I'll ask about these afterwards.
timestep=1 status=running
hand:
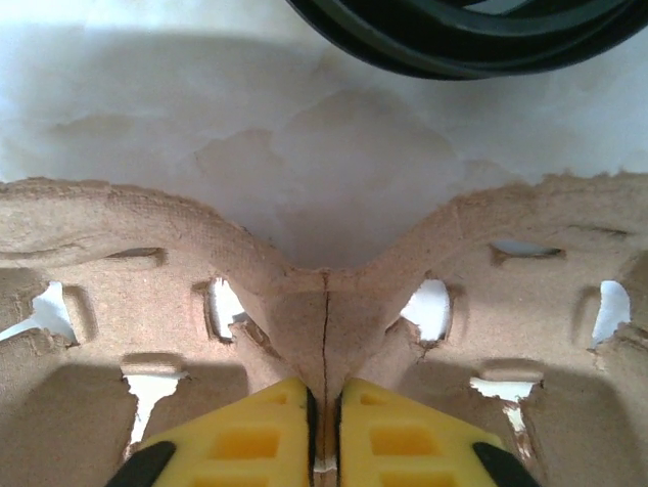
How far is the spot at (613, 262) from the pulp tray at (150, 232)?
10.0cm.

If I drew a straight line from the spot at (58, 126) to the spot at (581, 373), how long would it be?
15.5cm.

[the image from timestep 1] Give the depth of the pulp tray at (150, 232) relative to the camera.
7.6cm.

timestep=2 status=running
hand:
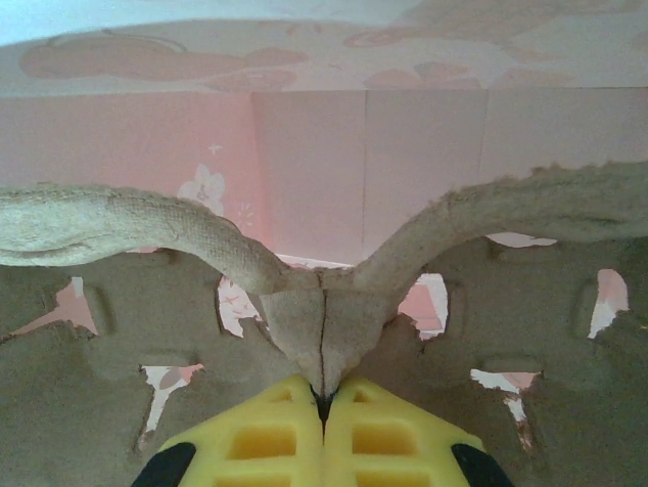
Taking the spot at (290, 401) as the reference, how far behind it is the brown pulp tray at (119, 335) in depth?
4.2cm.

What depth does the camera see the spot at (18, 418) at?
11.2cm.

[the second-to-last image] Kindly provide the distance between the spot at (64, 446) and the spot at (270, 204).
8.5cm.

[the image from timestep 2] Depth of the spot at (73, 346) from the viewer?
12.4cm.

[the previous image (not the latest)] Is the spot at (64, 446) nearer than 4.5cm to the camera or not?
No.

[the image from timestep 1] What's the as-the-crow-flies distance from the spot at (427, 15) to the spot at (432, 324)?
7.7cm.

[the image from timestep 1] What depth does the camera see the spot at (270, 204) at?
11.1cm.

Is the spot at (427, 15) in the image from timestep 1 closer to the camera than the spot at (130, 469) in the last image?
Yes.

